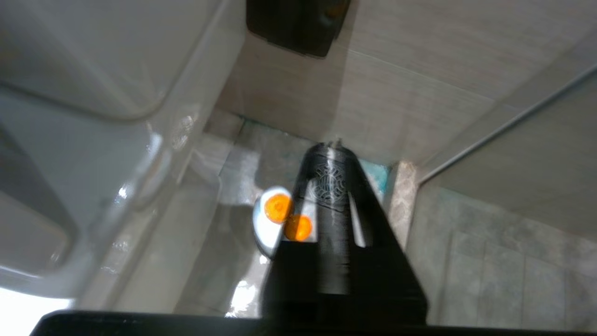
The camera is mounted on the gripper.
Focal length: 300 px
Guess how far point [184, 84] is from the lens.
7.9 in
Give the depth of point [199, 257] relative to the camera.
22.4 in
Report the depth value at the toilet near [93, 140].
6.7 in
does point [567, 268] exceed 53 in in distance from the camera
no
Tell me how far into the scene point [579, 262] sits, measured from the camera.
24.0 in
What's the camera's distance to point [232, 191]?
24.4 in
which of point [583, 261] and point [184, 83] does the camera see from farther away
point [583, 261]
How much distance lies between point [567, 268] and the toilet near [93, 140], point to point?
32.4 in
